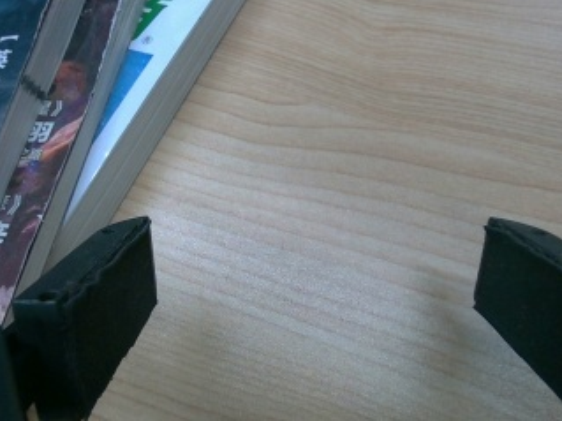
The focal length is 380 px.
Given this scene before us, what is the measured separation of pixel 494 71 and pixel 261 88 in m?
0.089

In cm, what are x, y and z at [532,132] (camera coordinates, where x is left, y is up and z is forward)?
(-8.9, 2.7, 13.4)

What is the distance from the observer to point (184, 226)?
128 millimetres

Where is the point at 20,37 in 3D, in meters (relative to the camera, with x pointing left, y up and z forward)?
(0.083, 0.055, 0.120)

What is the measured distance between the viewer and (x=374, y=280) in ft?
0.382

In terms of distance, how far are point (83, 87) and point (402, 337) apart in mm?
125

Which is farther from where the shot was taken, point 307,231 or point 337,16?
point 337,16

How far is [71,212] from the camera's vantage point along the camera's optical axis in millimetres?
112

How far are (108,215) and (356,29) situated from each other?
123 mm

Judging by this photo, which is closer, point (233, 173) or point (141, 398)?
point (141, 398)

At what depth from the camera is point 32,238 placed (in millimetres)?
100

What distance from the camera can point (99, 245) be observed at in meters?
0.075

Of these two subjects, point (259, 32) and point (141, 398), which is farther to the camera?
point (259, 32)

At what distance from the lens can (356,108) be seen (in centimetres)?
14.3

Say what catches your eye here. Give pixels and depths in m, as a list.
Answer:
- spines (32, 129): 0.117 m

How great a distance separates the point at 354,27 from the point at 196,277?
0.394ft

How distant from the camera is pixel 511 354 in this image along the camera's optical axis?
0.106 metres

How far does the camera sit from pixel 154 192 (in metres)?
0.134
